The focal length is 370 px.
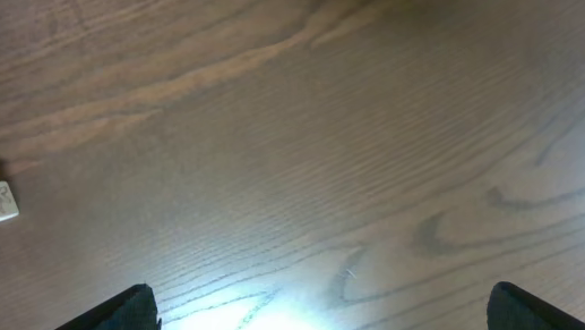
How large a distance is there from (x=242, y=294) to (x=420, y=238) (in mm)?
166

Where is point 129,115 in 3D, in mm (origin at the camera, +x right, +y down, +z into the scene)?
(-135, -41, 316)

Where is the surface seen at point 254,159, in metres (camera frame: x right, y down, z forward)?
(-0.032, -0.005, 0.319)

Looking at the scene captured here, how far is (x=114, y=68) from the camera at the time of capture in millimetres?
315

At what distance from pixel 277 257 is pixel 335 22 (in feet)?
0.69

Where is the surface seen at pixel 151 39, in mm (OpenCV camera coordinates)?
(-116, -104, 314)

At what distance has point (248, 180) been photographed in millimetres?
320

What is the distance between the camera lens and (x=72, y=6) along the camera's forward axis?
1.025 ft

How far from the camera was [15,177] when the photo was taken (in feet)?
1.04

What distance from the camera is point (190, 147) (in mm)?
318

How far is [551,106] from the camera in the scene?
0.32 metres

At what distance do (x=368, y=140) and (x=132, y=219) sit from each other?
0.699 feet

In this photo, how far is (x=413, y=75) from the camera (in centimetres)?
32.0

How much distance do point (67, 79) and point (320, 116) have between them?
211 mm

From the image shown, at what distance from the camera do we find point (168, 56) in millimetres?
315

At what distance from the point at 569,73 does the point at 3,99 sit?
49.0 centimetres

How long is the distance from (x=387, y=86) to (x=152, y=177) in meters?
0.22

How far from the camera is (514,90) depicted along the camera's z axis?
0.32 meters
